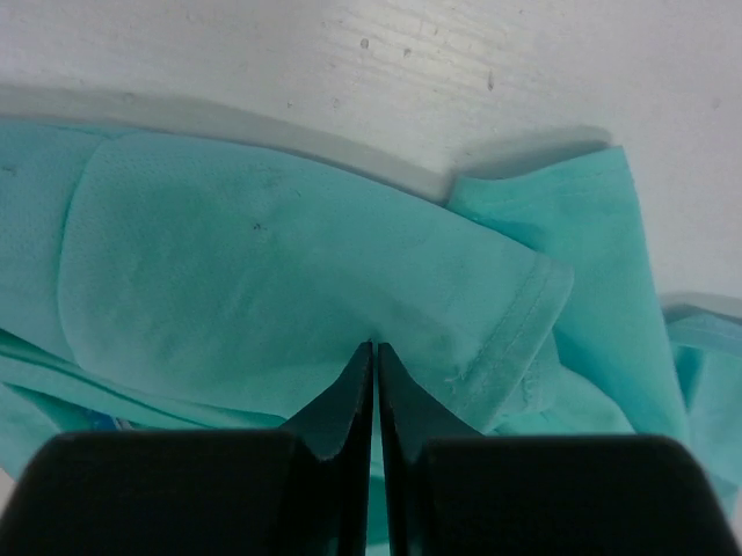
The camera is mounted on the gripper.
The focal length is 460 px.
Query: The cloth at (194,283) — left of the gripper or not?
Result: Yes.
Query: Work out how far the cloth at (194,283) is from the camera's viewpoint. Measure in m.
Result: 0.137 m, roughly.
